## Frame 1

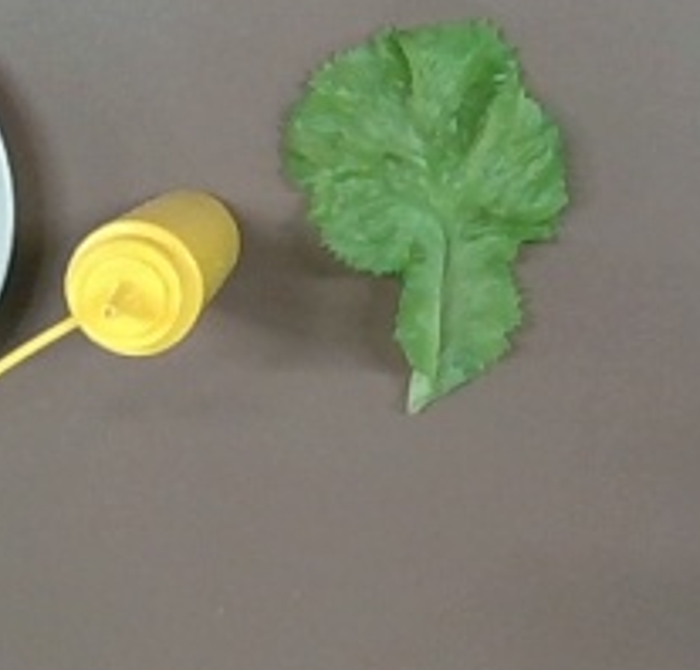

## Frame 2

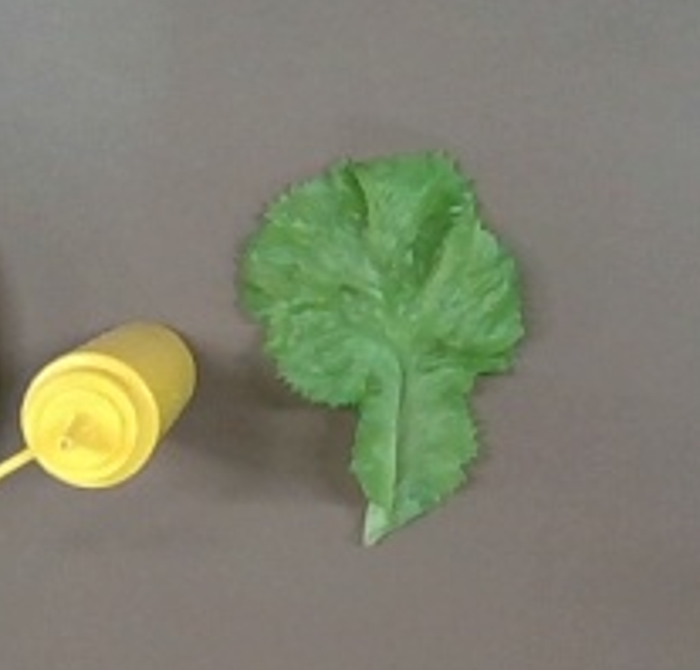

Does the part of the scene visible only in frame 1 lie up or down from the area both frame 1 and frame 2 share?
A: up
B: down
B

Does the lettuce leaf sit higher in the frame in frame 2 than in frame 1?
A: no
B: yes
A

